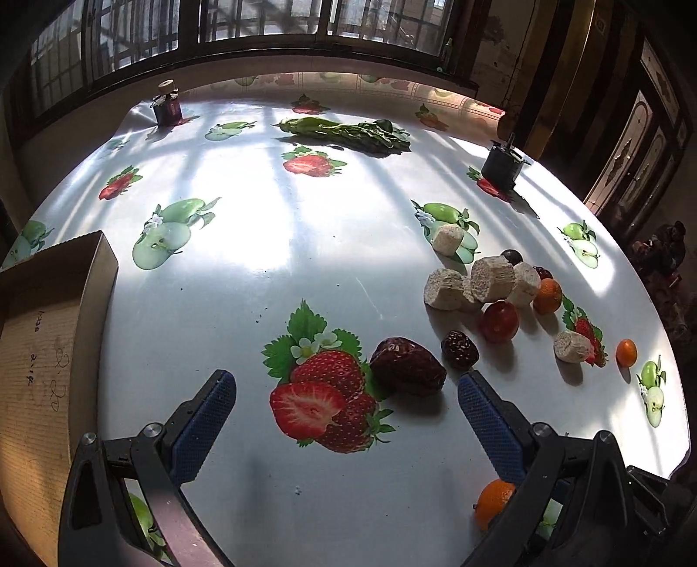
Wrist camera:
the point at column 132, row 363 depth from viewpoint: 12.6 centimeters.
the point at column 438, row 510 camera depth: 10.4 centimeters.
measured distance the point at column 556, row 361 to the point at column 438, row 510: 15.6 centimeters.
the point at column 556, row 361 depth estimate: 17.1 centimeters.
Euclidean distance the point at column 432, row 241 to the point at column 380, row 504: 20.2 centimeters.
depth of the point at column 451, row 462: 12.3 centimeters.
